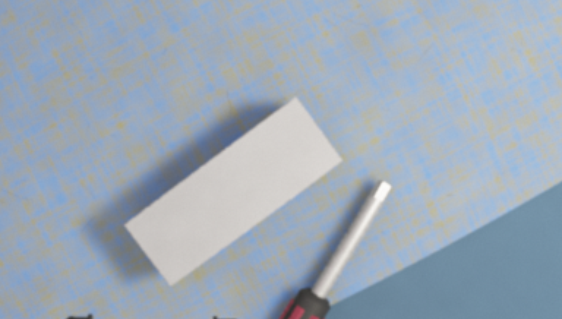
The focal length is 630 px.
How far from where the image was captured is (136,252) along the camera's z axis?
351mm

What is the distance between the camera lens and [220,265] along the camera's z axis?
0.35m

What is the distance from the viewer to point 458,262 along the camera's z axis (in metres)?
0.36

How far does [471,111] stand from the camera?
361mm

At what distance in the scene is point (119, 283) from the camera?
1.149 feet

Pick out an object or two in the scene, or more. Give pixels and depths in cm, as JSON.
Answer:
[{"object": "block", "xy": [233, 192], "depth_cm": 30.7}, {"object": "screwdriver", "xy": [313, 300], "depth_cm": 33.6}]

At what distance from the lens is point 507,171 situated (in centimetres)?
36.3
